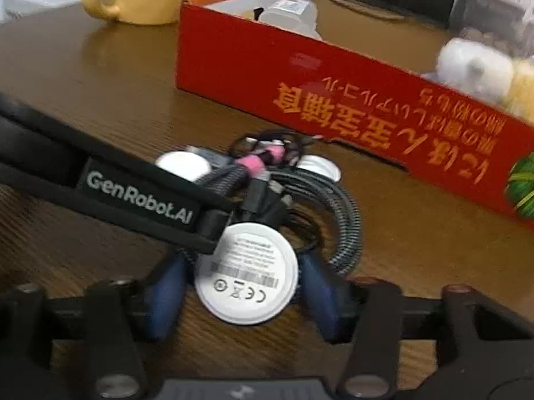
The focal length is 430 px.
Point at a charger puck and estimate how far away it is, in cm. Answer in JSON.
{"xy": [246, 278], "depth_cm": 13.8}
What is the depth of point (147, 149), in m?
0.26
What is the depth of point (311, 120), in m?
0.30
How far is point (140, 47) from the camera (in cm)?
41.1
